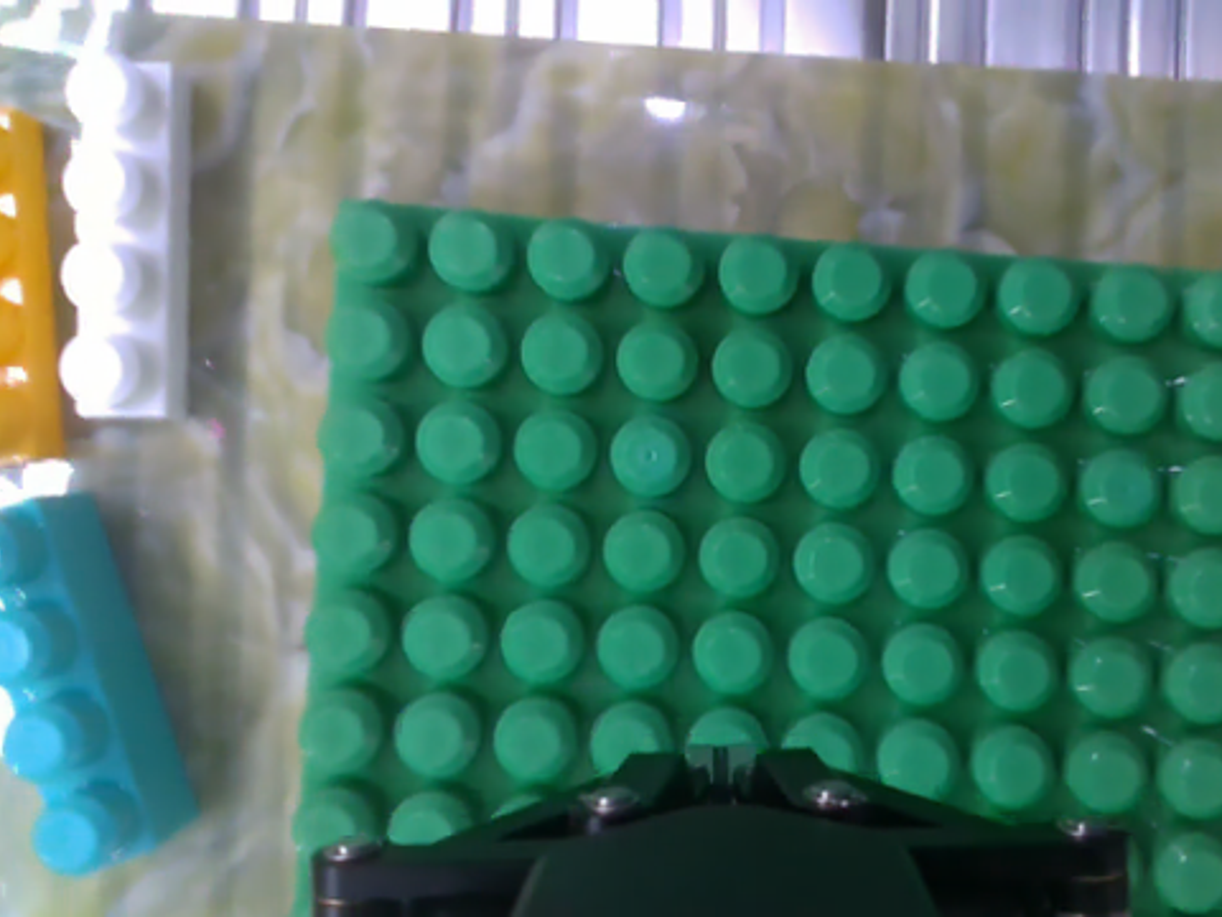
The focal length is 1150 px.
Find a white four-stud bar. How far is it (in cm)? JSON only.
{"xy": [120, 368], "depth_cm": 39.6}
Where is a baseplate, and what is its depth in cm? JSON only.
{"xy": [958, 518], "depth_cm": 39.2}
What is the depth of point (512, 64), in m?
0.443
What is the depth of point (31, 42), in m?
0.432
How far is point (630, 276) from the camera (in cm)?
38.2
